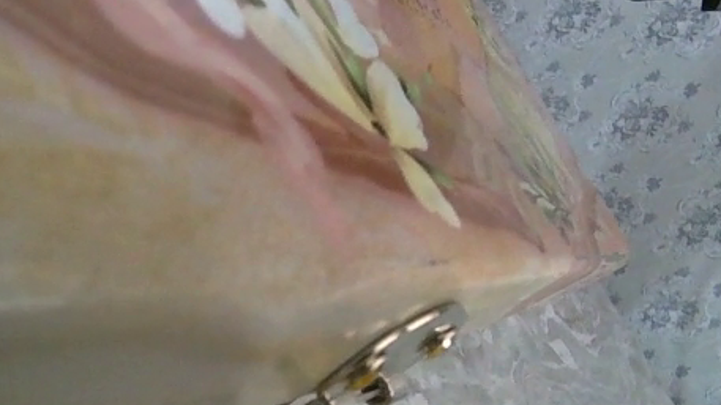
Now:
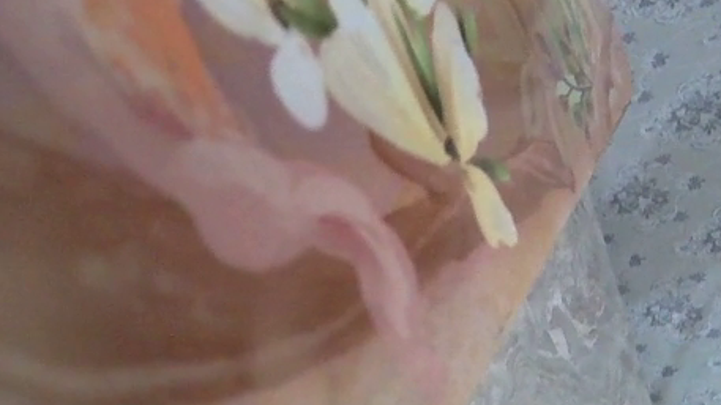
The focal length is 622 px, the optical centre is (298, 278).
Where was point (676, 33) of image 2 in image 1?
[595, 54]
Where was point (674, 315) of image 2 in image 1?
[671, 314]
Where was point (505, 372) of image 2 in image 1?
[514, 385]
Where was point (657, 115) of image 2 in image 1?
[599, 130]
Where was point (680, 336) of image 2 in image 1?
[683, 333]
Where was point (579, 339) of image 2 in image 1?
[583, 348]
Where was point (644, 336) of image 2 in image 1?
[648, 341]
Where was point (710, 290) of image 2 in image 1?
[698, 282]
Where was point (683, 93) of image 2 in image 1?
[618, 105]
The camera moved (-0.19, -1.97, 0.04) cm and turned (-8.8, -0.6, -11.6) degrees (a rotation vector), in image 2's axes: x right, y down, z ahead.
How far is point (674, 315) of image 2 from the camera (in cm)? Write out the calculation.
In image 1: (671, 314)
Lens distortion: small
Corrected for the turn = (671, 314) rotated by (8.8, 0.6, 11.6) degrees = (672, 294)
Shift in y = 294 - 315 = -21 px
Pixels from centre = 294 - 278 = 16 px
Depth = (focal length * move down - pixels from centre * move ahead) / shift = (622 * (-1.97) - 16 * 0.04) / (-21) = (-1225.34 - 0.64) / (-21) = -1225.98 / (-21) = 58.4 cm
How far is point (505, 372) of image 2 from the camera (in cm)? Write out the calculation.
In image 1: (514, 385)
Lens distortion: small
Corrected for the turn = (514, 385) rotated by (8.8, 0.6, 11.6) degrees = (501, 330)
Shift in y = 330 - 372 = -42 px
Pixels from centre = 330 - 278 = 52 px
Depth = (focal length * move down - pixels from centre * move ahead) / shift = (622 * (-1.97) - 52 * 0.04) / (-42) = (-1225.34 - 2.08) / (-42) = -1227.42 / (-42) = 29.2 cm
